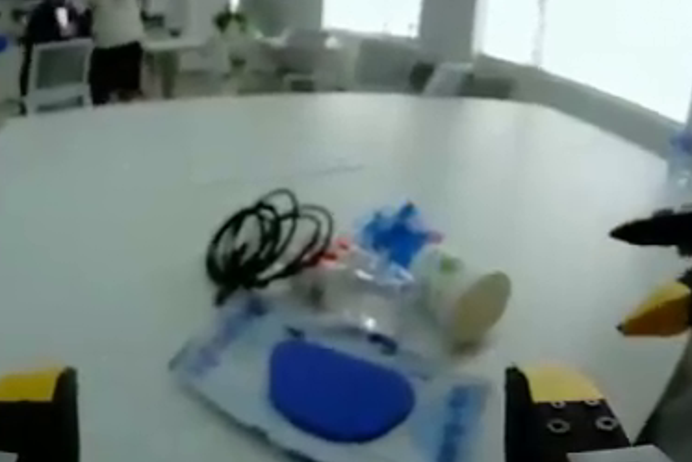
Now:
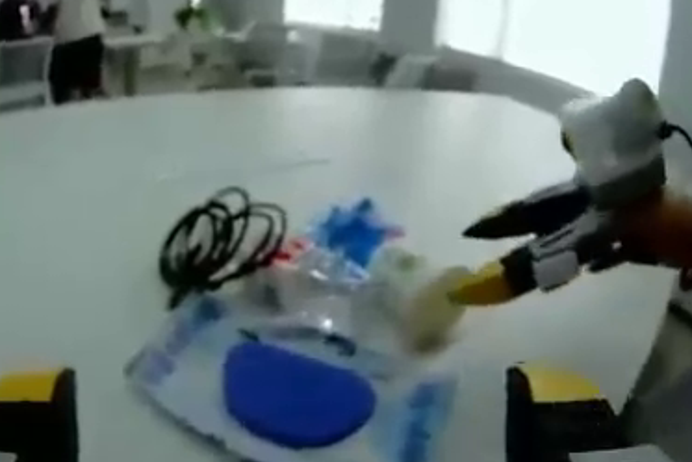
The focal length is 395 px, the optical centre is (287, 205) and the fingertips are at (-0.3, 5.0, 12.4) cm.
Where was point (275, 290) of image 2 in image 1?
[320, 289]
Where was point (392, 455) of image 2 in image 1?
[429, 452]
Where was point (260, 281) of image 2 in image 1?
[306, 280]
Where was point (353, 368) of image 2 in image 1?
[394, 366]
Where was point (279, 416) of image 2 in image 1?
[321, 411]
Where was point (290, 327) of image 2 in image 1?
[334, 325]
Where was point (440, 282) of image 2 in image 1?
[479, 287]
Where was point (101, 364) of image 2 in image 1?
[141, 360]
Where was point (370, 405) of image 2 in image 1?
[409, 403]
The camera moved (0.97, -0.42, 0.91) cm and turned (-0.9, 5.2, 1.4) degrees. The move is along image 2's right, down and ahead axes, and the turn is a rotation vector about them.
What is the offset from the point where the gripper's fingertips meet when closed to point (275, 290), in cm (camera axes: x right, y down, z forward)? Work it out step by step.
Same point in image 1: (320, 289)
Lens distortion: too large to triangulate
Estimated depth ≈ 31.9 cm
Right of the camera = (x − centre x) × depth ÷ focal length = (275 − 287) × 31.9 ÷ 395 = -1.0 cm
Down from the camera = (y − centre y) × depth ÷ focal length = (290 − 205) × 31.9 ÷ 395 = 6.9 cm
Offset = (right, down, depth) − fingertips = (-1.0, 6.9, 31.9) − (-0.3, 5.0, 12.4) = (-0.7, 1.9, 19.5) cm
Between the fingers? no
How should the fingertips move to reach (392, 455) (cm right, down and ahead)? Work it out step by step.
Same point in image 1: (429, 452)
Lens distortion: too large to triangulate
Estimated depth ≈ 20.1 cm
Right of the camera ≈ 6.5 cm
Down from the camera ≈ 15.3 cm
Offset = (right, down, depth) − fingertips = (6.5, 15.3, 20.1) − (-0.3, 5.0, 12.4) = (6.8, 10.3, 7.7) cm
Between the fingers? no
